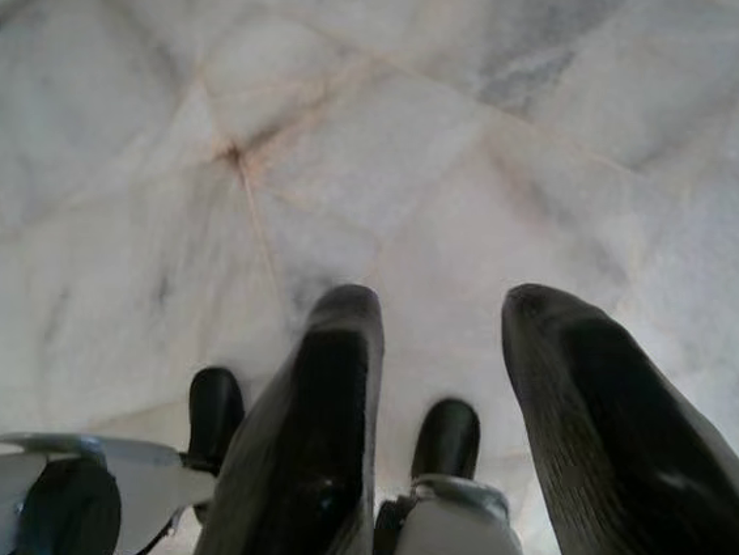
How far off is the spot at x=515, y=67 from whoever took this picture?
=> 70.3 cm.
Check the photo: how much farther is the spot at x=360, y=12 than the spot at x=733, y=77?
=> 10.5 cm.
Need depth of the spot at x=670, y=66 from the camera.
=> 66.6 cm.
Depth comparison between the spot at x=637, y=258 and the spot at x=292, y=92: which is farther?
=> The spot at x=292, y=92.
